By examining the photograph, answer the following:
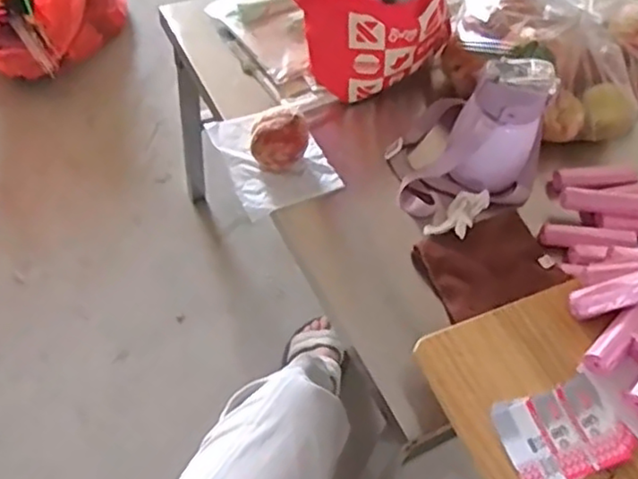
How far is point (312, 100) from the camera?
3.167 ft

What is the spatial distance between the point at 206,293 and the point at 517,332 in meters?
0.74

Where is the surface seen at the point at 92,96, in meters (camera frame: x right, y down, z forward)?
(-0.555, -0.354, 1.612)

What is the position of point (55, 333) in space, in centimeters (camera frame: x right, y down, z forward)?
(-49.6, 17.5, 124.5)

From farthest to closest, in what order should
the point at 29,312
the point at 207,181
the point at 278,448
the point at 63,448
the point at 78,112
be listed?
the point at 78,112, the point at 207,181, the point at 29,312, the point at 63,448, the point at 278,448

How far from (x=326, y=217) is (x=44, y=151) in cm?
86.5

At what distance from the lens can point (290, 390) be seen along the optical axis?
68.1 cm

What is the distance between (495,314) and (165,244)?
840 mm

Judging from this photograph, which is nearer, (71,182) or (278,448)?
(278,448)

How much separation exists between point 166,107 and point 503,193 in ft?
3.27

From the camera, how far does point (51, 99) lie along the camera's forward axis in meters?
1.57

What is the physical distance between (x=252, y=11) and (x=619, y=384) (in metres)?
0.74

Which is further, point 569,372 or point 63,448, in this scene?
point 63,448

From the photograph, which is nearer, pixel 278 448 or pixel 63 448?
pixel 278 448

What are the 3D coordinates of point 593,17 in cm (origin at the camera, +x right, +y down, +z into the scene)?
(38.6, -31.2, 91.4)

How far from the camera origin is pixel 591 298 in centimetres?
71.7

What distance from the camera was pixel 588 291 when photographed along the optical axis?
2.357ft

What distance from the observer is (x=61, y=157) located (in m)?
1.46

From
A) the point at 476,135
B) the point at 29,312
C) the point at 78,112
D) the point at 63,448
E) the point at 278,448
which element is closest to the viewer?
the point at 278,448

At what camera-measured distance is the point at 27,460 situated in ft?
3.72

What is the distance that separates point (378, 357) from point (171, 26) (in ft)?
2.08

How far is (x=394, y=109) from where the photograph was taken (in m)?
1.01

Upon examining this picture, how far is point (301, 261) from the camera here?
853 millimetres
